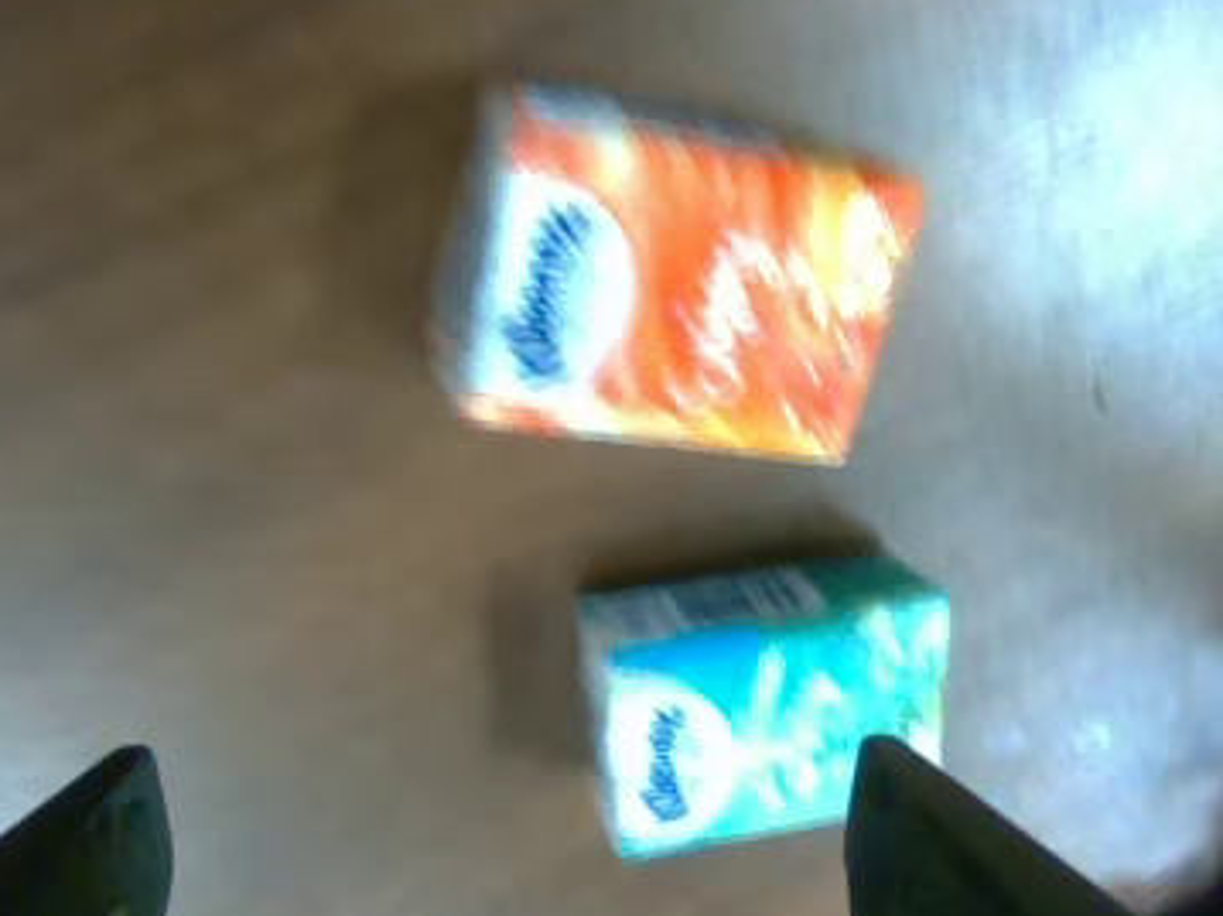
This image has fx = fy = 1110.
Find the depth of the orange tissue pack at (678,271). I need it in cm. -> roughly 18.2 cm
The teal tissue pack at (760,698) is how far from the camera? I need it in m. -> roughly 0.222 m
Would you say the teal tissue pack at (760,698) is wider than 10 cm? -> no
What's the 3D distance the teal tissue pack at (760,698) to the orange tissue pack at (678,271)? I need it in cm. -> roughly 9.3 cm
